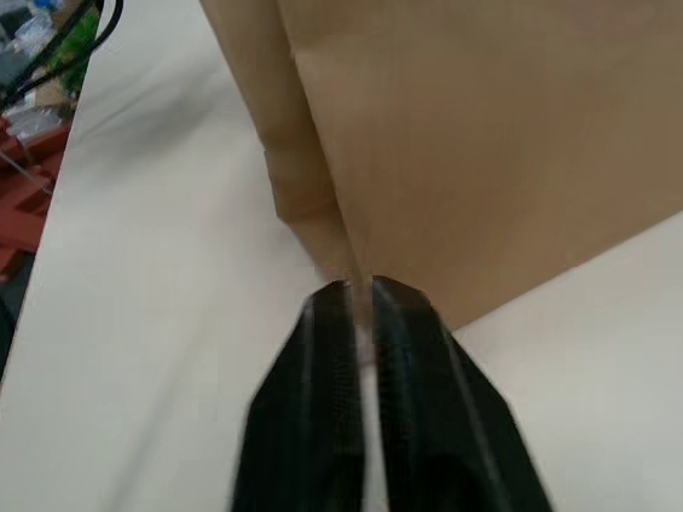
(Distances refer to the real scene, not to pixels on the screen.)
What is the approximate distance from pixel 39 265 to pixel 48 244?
0.055 feet

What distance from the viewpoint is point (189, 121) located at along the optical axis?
0.996ft

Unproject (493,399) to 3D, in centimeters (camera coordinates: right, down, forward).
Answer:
(2.2, 2.0, 6.9)

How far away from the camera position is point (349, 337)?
0.076 metres

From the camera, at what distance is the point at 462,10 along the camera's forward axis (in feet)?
0.335

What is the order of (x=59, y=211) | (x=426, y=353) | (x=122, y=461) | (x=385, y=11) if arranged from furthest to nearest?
(x=59, y=211), (x=122, y=461), (x=385, y=11), (x=426, y=353)

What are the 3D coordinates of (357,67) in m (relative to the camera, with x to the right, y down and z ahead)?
(0.003, -0.040, 0.099)

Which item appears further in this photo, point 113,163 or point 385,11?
point 113,163

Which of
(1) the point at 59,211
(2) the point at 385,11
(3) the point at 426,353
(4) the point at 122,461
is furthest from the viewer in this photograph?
(1) the point at 59,211

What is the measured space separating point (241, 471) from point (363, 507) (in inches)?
0.75

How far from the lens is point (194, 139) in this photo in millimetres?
286

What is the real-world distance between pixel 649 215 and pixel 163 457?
16.9cm

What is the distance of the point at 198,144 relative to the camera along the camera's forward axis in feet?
0.915

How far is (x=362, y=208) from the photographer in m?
0.107

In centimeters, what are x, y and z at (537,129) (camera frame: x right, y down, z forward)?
(4.9, -3.2, 12.1)

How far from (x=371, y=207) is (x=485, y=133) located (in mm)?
34

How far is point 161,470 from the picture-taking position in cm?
14.4

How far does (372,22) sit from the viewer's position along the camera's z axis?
0.097 m

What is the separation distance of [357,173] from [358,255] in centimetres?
2.0

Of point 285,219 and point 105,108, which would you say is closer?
point 285,219

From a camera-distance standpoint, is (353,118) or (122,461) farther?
(122,461)

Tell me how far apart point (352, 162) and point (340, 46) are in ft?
0.078

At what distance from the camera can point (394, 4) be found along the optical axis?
0.097m
